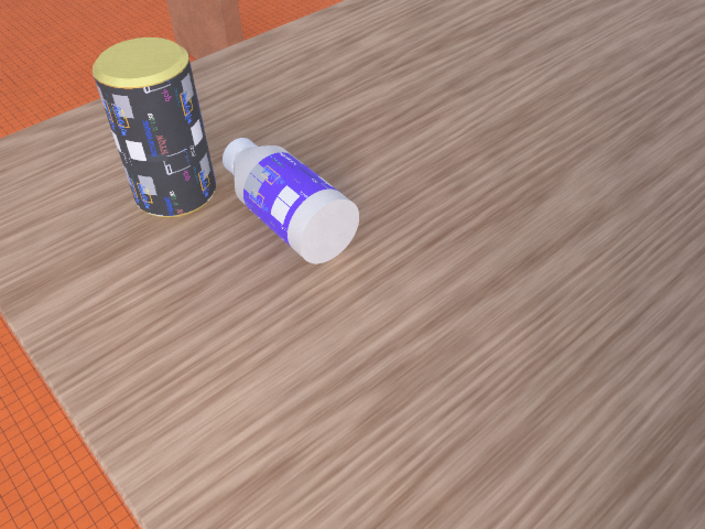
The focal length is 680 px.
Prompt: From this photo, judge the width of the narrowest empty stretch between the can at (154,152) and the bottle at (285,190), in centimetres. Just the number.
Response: 1

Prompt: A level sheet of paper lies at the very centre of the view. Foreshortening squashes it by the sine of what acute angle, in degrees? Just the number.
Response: 45

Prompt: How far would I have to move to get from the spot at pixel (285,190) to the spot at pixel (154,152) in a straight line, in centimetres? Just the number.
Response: 10

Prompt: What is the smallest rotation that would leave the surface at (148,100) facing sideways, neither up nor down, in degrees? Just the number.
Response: 0

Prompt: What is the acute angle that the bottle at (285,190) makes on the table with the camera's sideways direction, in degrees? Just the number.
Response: 51

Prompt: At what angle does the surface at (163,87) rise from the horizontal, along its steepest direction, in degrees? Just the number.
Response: 89

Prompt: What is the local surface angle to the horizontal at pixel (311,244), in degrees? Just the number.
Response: 90

